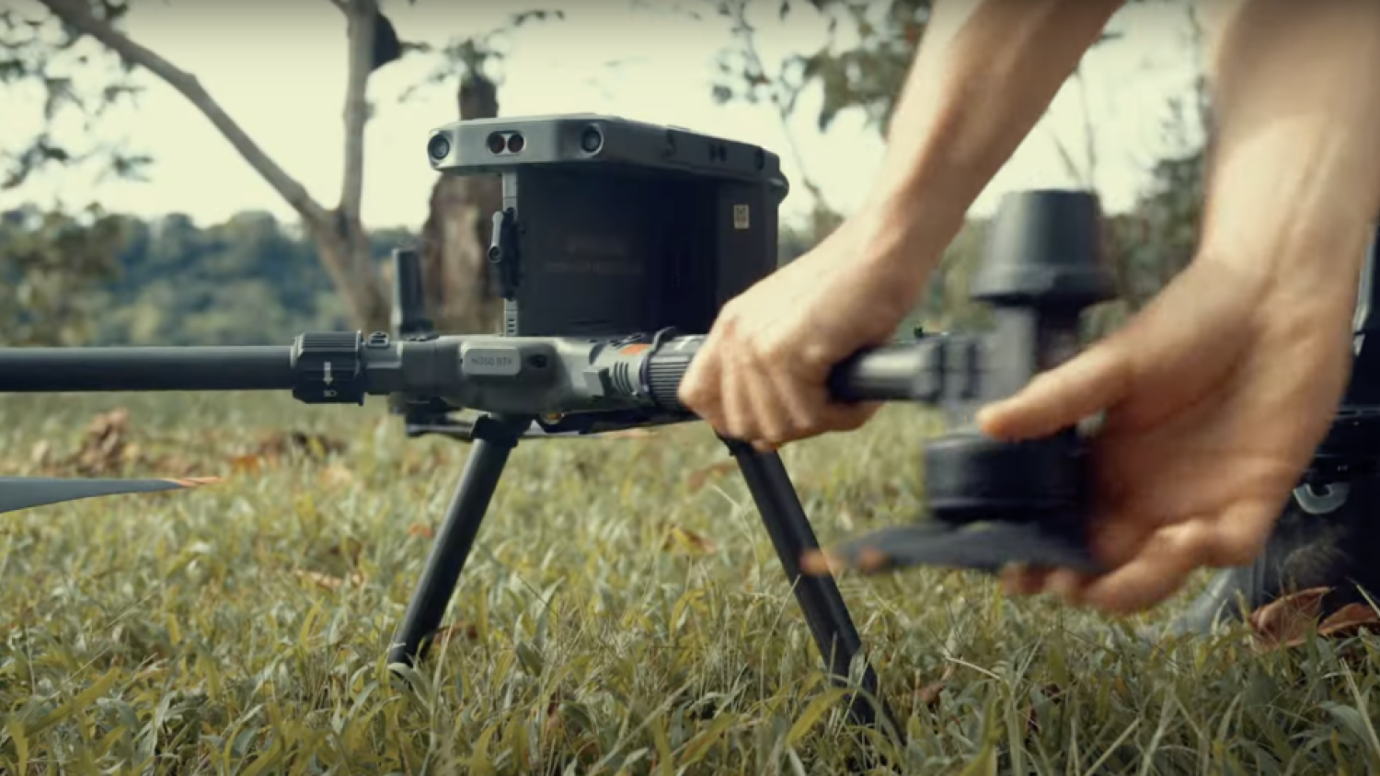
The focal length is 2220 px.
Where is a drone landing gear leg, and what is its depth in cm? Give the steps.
Location: (808, 587)
Endpoints: (741, 444), (899, 734)
Size in pixels = √((899 - 741)² + (734 - 444)²) = 330 px
Actual size ≈ 25.1 cm
Distance from the camera = focal length · actual size / size in pixels = 2220 · 25.1 / 330 = 168.9 cm
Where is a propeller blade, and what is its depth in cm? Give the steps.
Location: (960, 549)
Endpoints: (808, 560), (1084, 546)
Size in pixels = √((1084 - 808)² + (560 - 546)²) = 276 px
Actual size ≈ 14.7 cm
Distance from the camera = focal length · actual size / size in pixels = 2220 · 14.7 / 276 = 118.2 cm
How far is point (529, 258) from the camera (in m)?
1.649
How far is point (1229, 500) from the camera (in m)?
1.152
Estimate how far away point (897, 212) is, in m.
1.259
